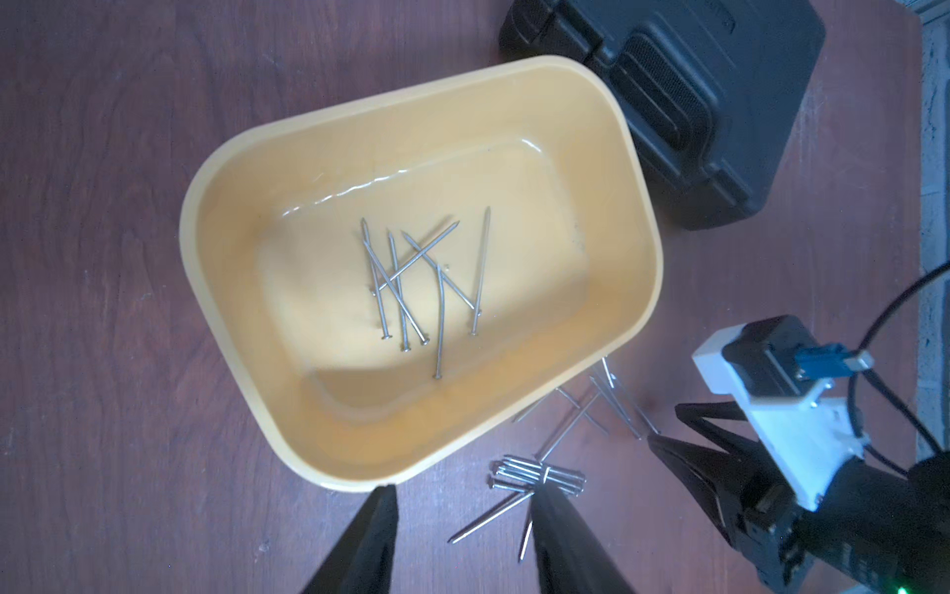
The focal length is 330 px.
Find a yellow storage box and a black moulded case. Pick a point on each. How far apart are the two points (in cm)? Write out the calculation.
Yellow storage box: pixel (607, 288), depth ≈ 24.5 cm
Black moulded case: pixel (693, 102), depth ≈ 23.4 cm
Gap in the image plane ≈ 13.5 cm
Depth gap = 24.5 - 23.4 = 1.1 cm
Straight-line distance = √(gap in the image plane² + depth gap²) = √(13.5² + 1.1²) = 13.5 cm
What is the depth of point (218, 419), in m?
0.194
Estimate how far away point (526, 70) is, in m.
0.184
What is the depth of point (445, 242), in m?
0.235
